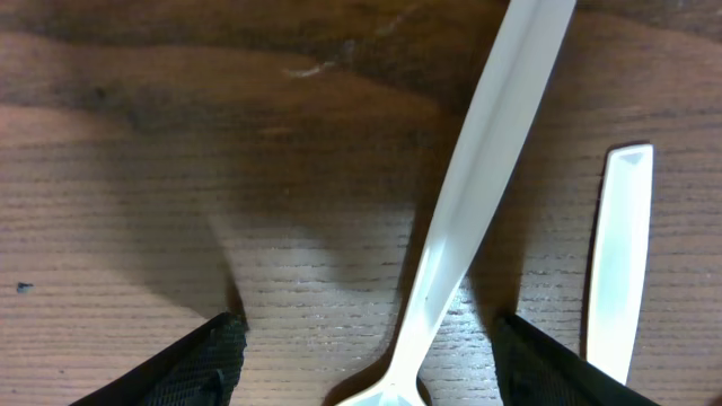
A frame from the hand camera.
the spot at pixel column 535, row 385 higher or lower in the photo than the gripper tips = lower
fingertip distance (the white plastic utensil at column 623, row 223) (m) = 0.066
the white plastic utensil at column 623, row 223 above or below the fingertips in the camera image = above
